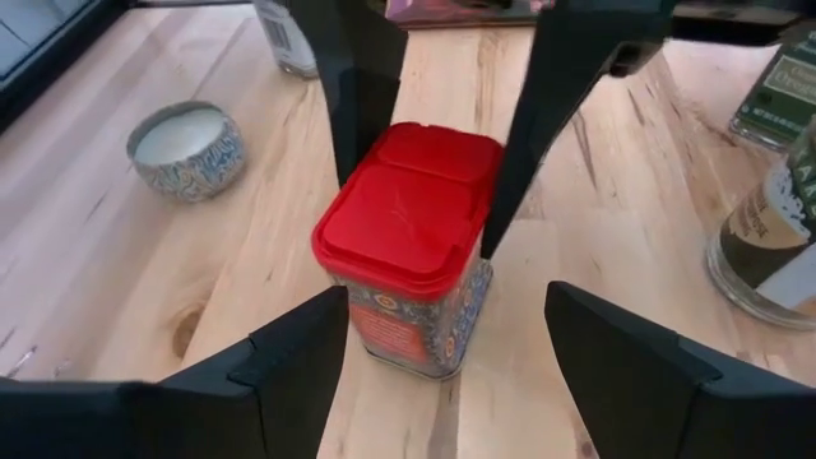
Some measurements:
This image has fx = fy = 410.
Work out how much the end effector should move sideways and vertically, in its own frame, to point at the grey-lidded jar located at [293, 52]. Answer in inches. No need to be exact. 4 in to the left / 3 in up
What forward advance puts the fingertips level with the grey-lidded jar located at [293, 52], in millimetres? 229 mm
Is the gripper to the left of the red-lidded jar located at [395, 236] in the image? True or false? False
